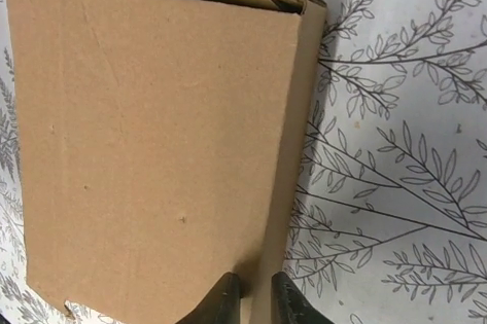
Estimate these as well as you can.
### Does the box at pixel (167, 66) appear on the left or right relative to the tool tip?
left

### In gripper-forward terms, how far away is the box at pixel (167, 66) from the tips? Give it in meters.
0.041

